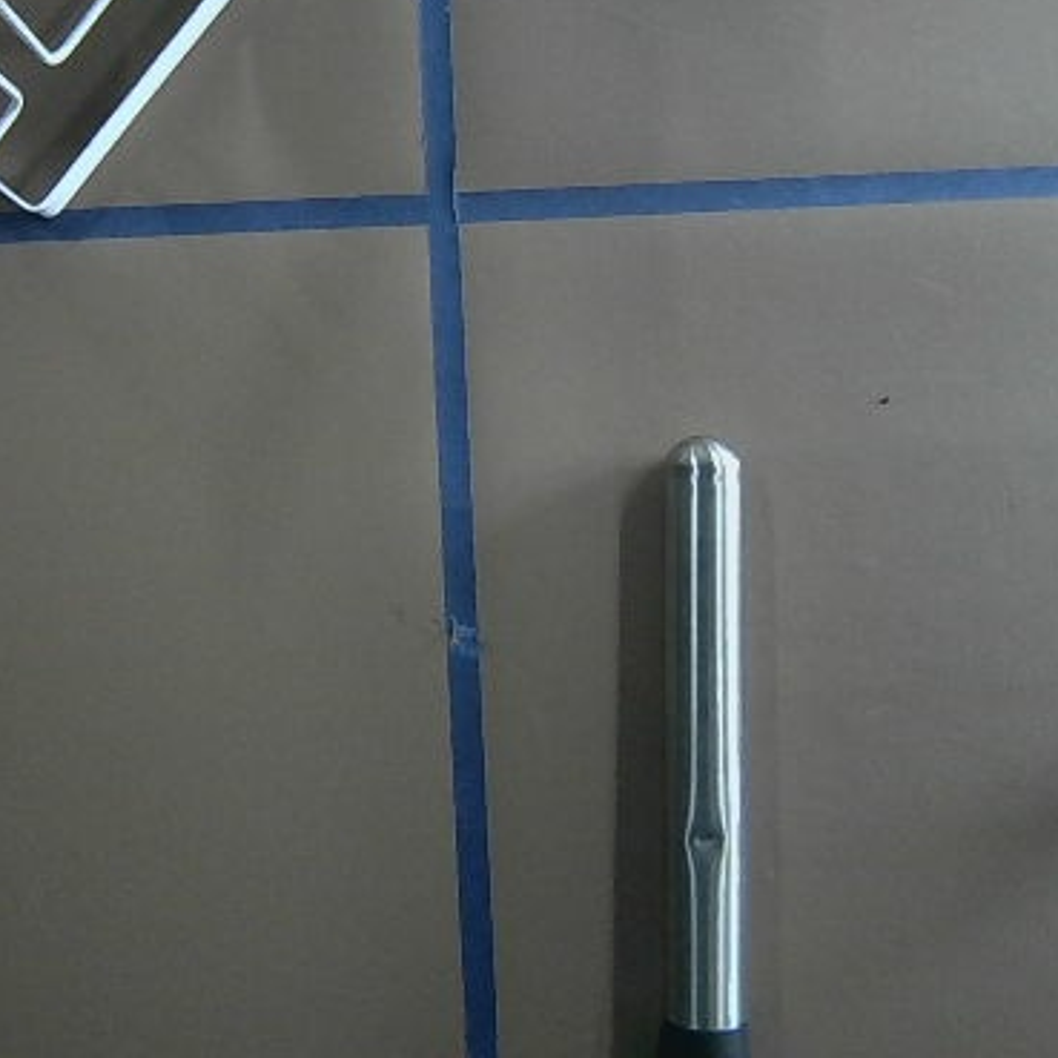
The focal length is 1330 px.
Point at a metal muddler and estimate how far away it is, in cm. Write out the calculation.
Pixel: (695, 812)
Edge pixels: (669, 748), (741, 748)
Size in pixels = 741 - 669 = 72 px
Real size: about 2.1 cm
Distance from the camera = focal length * real size / size in pixels = 1330 * 2.1 / 72 = 38.8 cm
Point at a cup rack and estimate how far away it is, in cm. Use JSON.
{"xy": [27, 61], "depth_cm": 41.5}
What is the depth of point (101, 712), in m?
0.41
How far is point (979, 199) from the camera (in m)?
0.42
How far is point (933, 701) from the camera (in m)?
0.41
